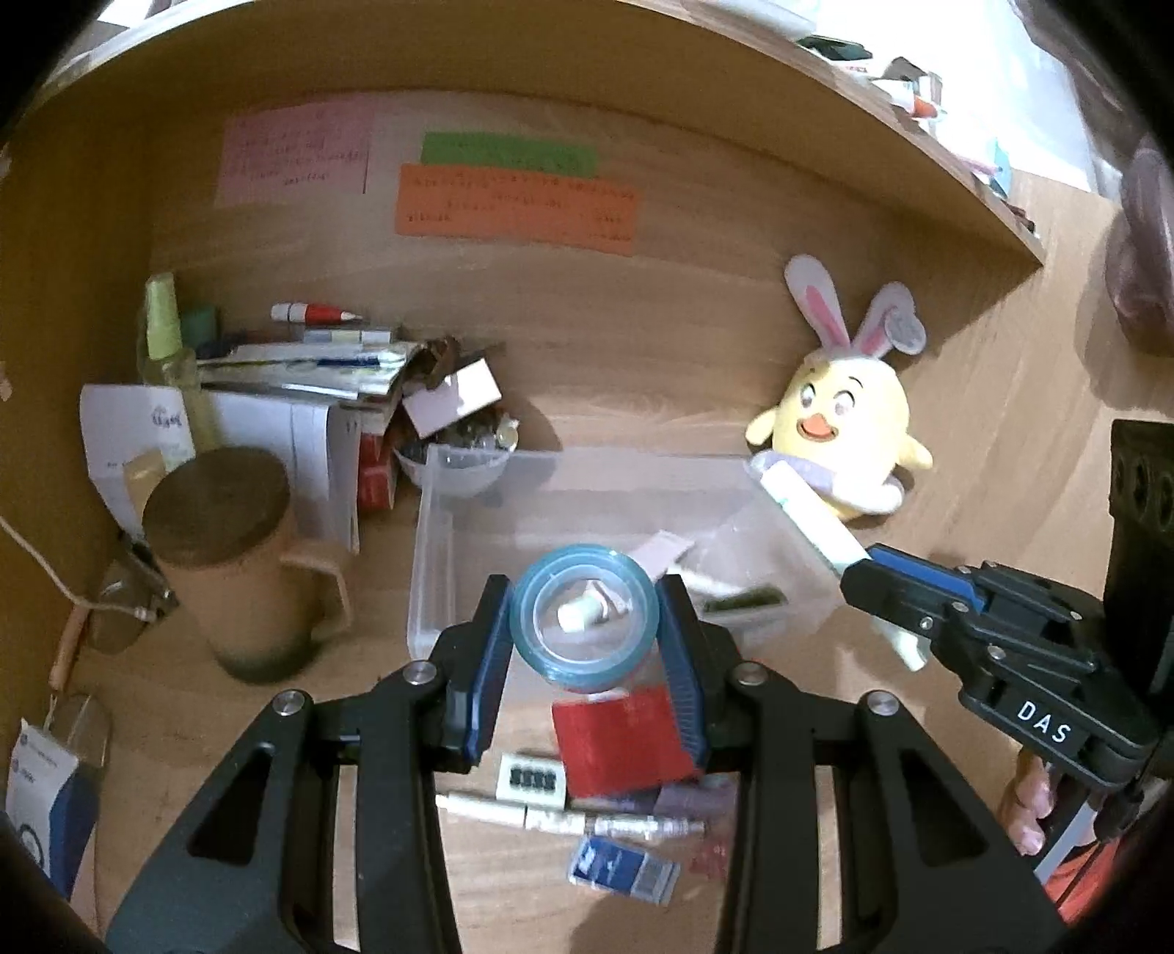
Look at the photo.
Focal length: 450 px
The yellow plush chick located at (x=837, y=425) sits 38.4 centimeters from the camera.
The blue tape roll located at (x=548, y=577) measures 3.8 centimeters across.
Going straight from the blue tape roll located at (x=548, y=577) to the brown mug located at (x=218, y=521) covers 16.4 centimeters.
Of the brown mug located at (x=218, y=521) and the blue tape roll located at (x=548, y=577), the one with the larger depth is the brown mug.
